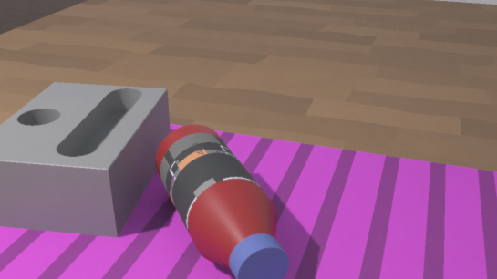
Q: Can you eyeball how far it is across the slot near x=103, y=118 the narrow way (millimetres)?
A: 28 mm
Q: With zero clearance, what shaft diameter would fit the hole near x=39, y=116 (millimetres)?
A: 31 mm
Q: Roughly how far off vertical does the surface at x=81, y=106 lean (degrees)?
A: 90°
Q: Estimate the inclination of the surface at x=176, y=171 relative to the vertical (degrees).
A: 34°
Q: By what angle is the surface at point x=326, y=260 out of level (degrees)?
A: 0°
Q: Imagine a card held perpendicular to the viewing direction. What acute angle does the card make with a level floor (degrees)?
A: 64°
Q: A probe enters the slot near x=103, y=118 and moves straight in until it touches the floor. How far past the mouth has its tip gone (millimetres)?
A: 20 mm
